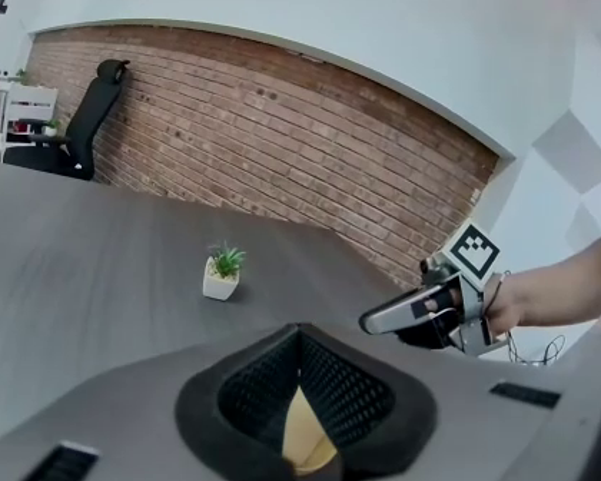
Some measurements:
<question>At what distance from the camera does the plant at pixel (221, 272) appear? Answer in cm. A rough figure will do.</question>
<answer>32</answer>
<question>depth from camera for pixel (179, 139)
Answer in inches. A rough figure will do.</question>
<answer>40</answer>
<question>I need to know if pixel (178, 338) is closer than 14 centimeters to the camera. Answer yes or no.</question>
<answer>no</answer>
